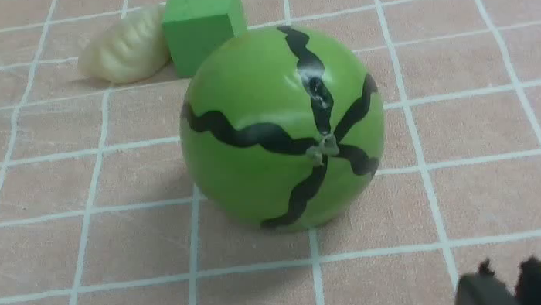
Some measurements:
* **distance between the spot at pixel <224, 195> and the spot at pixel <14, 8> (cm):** 27
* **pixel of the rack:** not found
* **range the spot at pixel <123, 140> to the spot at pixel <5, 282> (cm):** 9
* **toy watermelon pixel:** <282, 128>
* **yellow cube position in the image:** not in view
